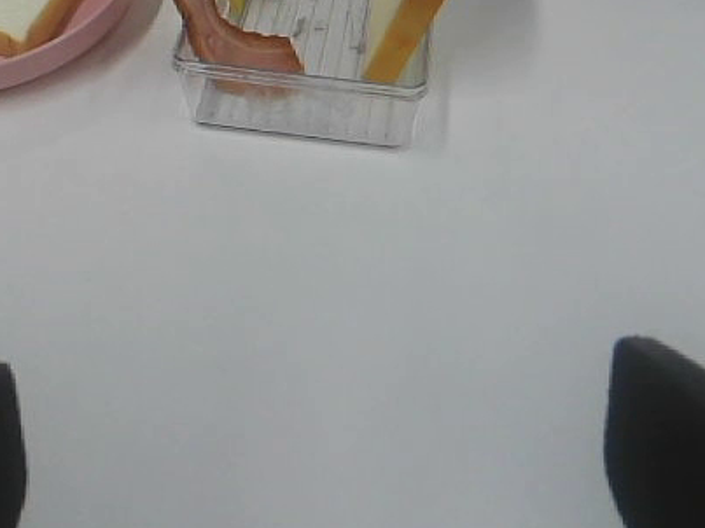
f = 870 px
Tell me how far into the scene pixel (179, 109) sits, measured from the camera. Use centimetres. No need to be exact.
48cm.
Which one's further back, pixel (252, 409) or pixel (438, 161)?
Pixel (438, 161).
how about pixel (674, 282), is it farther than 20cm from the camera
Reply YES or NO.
YES.
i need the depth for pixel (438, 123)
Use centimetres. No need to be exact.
49cm.
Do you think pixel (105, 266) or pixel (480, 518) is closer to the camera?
Pixel (480, 518).
